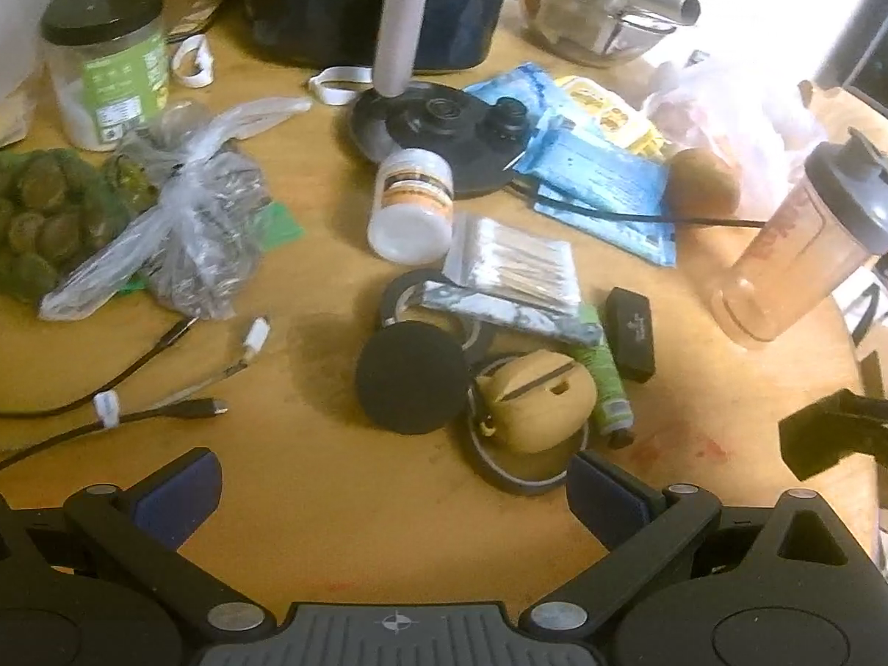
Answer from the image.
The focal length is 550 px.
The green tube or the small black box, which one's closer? the green tube
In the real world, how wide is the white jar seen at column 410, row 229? 47mm
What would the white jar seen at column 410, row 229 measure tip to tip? 74mm
